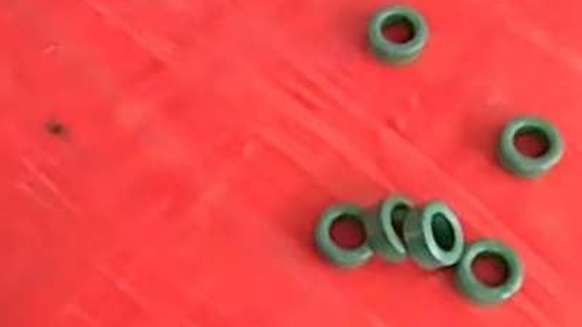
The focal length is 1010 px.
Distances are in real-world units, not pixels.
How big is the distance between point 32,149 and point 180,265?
0.099 meters

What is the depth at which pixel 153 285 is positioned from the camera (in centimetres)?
48.0

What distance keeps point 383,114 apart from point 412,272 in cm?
8.8

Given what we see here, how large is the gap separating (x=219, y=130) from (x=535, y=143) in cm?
15.9

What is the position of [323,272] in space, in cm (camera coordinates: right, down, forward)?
(1.6, 5.3, 48.7)

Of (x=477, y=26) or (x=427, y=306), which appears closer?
(x=427, y=306)

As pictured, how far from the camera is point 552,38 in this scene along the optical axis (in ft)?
1.840

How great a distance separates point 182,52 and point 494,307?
20.7 centimetres

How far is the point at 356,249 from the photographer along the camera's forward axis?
0.483 meters

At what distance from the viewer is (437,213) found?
47.8cm

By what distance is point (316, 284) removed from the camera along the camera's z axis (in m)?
0.486

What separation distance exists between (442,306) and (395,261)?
0.030 meters

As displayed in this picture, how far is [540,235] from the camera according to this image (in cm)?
50.8

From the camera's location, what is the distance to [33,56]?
0.529 m

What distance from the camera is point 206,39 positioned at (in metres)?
0.544

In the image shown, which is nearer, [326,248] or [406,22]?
[326,248]

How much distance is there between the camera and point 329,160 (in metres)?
0.516

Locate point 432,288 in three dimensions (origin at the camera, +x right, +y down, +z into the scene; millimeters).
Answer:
(67, 60, 486)

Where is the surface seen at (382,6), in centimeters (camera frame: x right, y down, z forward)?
(4.8, -8.3, 54.5)

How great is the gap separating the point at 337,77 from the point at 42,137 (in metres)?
0.157
